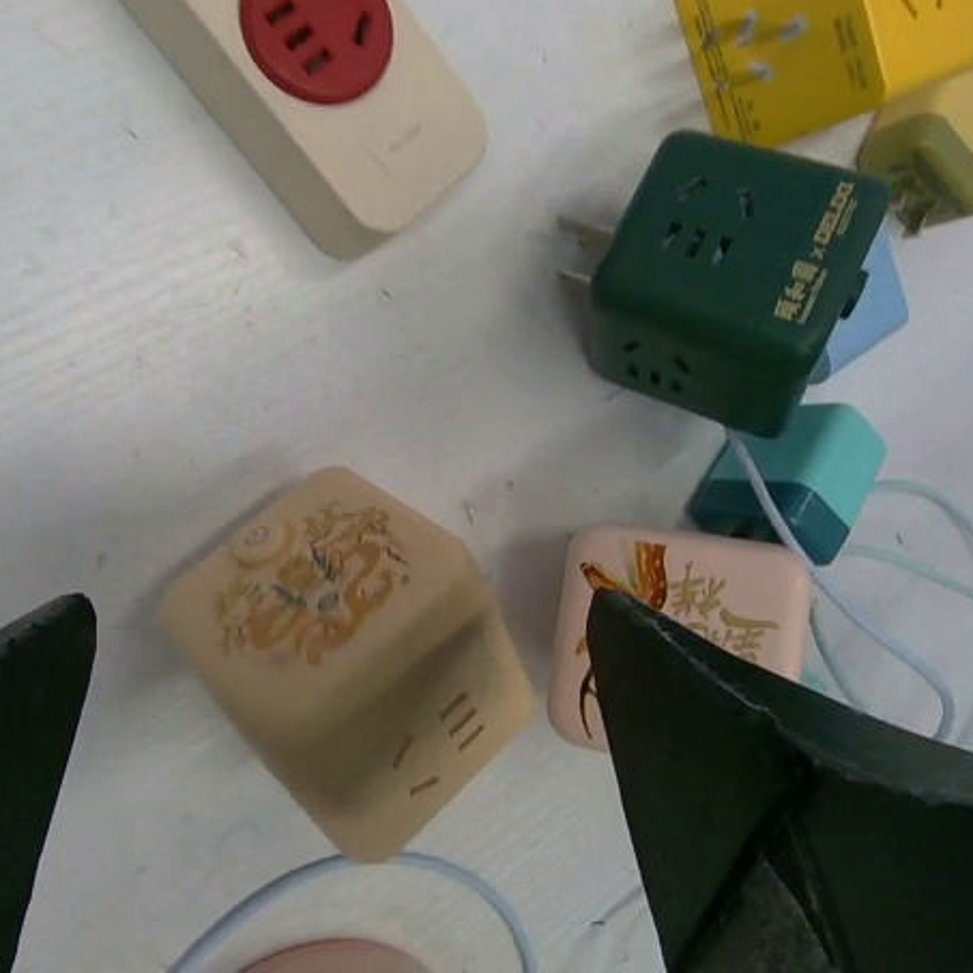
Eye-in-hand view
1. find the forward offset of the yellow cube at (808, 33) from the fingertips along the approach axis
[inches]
It's 6.4 in.
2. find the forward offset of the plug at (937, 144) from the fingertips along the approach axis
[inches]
It's 7.2 in.
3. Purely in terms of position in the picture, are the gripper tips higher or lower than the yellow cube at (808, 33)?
In the picture, the gripper tips appear lower than the yellow cube at (808, 33).
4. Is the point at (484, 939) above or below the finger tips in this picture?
The point at (484, 939) appears below the finger tips in the picture.
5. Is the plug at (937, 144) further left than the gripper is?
nope
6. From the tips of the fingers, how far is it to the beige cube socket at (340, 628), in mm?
13 mm.
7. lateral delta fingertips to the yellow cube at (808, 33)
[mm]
126 mm to the right, roughly.
